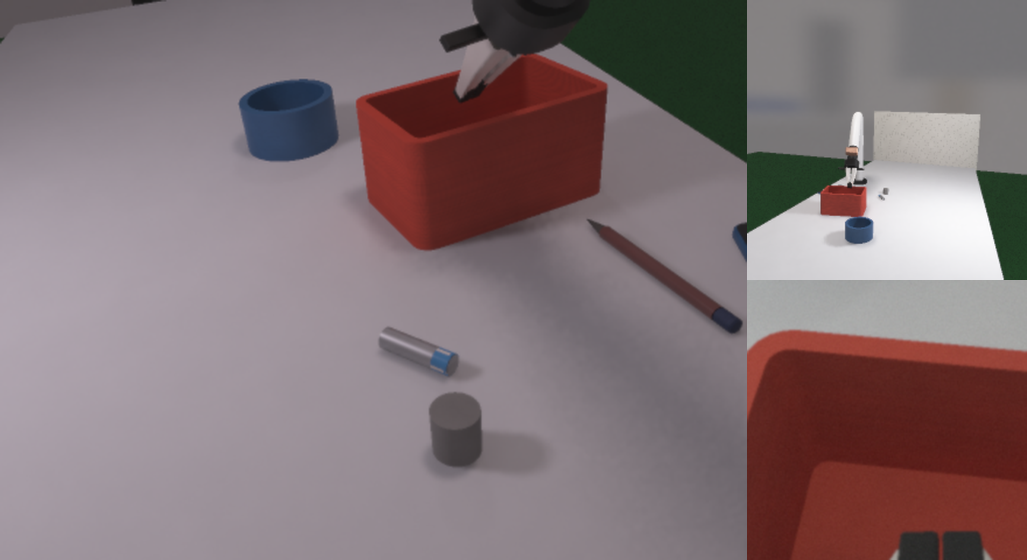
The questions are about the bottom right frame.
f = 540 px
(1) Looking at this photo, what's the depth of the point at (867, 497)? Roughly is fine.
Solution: The point at (867, 497) lies at roughly 23cm from the camera.
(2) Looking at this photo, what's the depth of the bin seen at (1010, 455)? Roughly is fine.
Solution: The bin seen at (1010, 455) lies at roughly 21cm from the camera.
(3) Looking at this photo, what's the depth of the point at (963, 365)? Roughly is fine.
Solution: The point at (963, 365) lies at roughly 16cm from the camera.
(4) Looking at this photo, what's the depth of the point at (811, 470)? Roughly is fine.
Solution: The point at (811, 470) lies at roughly 24cm from the camera.
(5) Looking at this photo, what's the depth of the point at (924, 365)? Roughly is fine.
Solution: The point at (924, 365) lies at roughly 17cm from the camera.
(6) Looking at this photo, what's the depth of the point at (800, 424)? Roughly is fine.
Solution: The point at (800, 424) lies at roughly 21cm from the camera.
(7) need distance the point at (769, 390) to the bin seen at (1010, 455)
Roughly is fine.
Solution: The 3D distance between the point at (769, 390) and the bin seen at (1010, 455) comes to 10cm.
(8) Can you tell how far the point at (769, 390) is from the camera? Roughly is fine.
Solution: The depth of the point at (769, 390) is 18cm.
